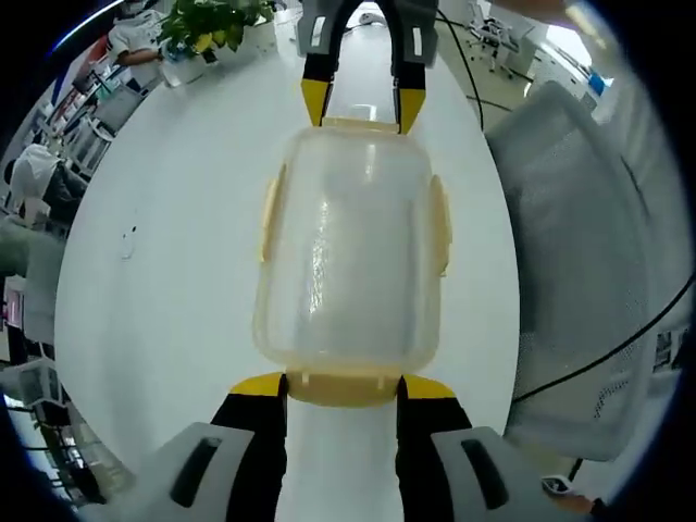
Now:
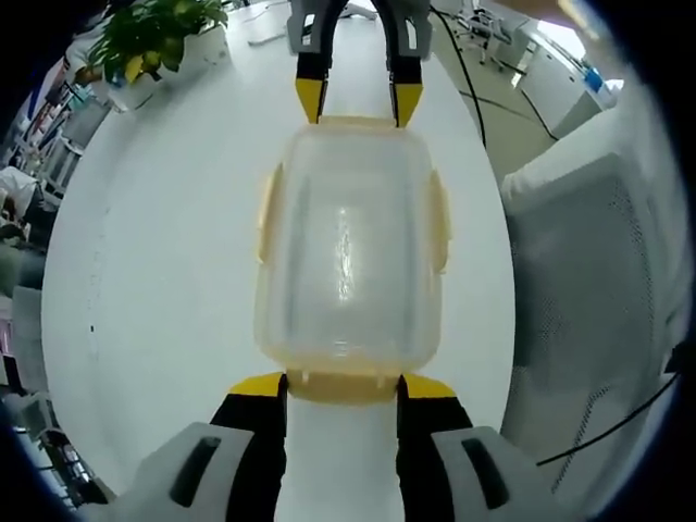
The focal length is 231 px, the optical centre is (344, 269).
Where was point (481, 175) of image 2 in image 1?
[467, 118]
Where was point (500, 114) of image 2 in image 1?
[505, 116]
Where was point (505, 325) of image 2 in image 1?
[496, 201]
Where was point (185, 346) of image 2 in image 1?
[240, 209]
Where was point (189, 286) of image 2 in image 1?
[254, 169]
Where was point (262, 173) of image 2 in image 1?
hidden
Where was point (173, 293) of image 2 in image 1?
[237, 176]
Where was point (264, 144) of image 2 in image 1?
hidden
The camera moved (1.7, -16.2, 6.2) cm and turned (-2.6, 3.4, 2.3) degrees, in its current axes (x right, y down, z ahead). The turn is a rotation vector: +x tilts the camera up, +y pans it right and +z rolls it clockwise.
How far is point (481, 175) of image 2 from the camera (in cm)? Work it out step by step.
Same point in image 1: (467, 118)
Lens distortion: too large to triangulate
Estimated depth ≈ 22.0 cm
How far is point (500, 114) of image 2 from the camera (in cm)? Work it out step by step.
Same point in image 1: (505, 116)
Lens distortion: too large to triangulate
Estimated depth ≈ 119.4 cm
